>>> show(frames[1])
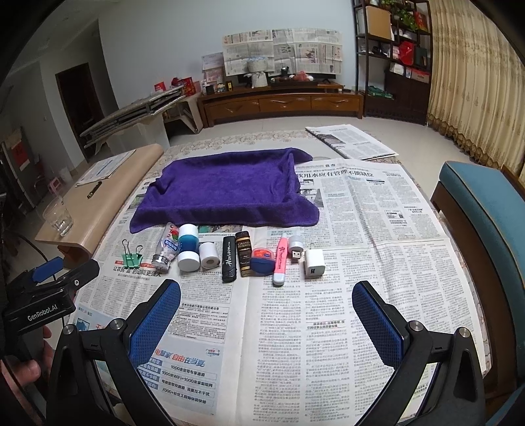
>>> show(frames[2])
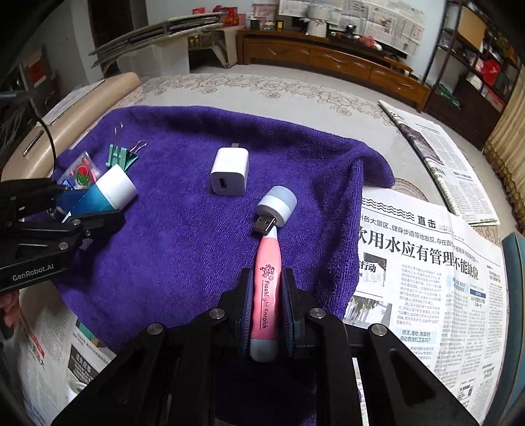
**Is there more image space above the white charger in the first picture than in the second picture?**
Yes

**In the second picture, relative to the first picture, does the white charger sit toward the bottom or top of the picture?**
Top

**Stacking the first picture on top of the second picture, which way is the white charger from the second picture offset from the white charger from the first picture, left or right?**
Left

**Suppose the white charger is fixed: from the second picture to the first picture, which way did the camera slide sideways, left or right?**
Left

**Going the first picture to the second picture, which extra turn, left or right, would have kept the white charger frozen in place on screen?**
Left

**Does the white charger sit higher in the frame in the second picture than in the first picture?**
Yes

